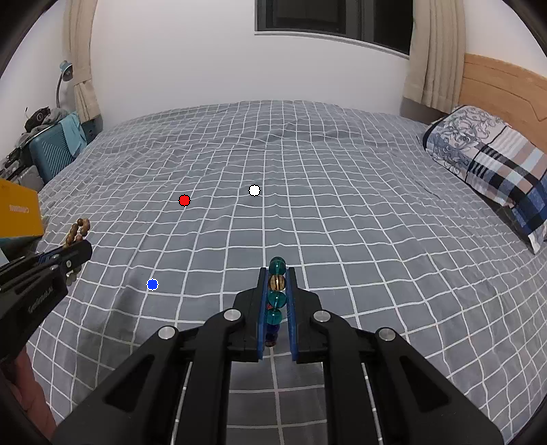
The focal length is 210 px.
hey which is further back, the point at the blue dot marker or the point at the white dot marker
point at the white dot marker

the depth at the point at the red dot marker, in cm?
38.7

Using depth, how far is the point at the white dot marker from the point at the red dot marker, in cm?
14.4

